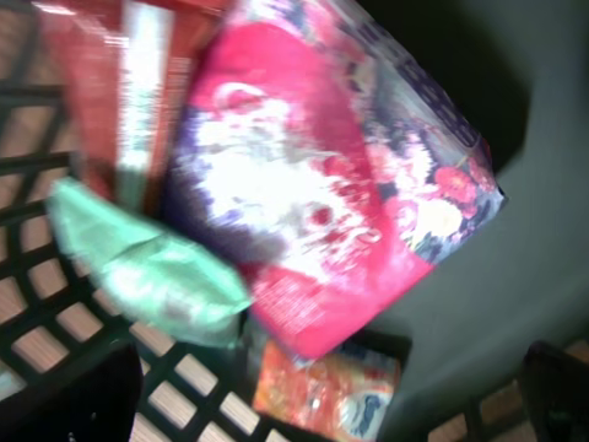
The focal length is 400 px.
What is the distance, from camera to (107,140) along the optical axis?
0.152 meters

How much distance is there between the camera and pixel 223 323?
0.529 ft

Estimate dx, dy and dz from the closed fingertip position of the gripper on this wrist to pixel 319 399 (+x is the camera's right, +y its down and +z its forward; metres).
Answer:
(0.007, 0.063, 0.119)

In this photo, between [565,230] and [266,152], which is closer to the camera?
[266,152]

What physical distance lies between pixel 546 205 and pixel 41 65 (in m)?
0.209

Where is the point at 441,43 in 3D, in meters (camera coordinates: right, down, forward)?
(0.063, -0.077, 0.167)

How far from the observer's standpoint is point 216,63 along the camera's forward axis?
0.142 meters

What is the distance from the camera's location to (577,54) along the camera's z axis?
0.151 metres

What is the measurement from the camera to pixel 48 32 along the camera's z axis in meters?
0.134

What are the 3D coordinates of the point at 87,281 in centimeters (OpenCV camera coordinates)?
(-11.8, 3.5, 23.8)

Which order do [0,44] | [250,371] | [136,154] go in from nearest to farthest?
[0,44] → [136,154] → [250,371]

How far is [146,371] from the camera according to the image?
228 millimetres

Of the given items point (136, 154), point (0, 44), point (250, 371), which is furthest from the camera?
point (250, 371)

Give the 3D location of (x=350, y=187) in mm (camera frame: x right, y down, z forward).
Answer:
(20, -12, 142)

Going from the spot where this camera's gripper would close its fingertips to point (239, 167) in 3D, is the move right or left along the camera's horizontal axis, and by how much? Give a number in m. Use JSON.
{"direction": "left", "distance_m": 0.027}

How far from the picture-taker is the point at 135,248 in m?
0.155

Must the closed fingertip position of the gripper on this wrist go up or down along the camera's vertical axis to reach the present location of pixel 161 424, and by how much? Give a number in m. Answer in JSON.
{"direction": "down", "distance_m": 0.073}

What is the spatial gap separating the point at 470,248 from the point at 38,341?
21.7cm

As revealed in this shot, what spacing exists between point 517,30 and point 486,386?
17.3 centimetres

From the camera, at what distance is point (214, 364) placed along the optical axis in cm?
25.3

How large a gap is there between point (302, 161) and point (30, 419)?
0.341 ft

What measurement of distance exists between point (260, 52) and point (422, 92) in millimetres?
57

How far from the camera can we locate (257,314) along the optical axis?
17.5cm

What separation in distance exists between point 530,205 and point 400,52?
0.311ft

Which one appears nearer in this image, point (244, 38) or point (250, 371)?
point (244, 38)

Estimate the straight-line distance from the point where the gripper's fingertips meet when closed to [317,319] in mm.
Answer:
69

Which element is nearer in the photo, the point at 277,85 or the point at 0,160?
the point at 277,85
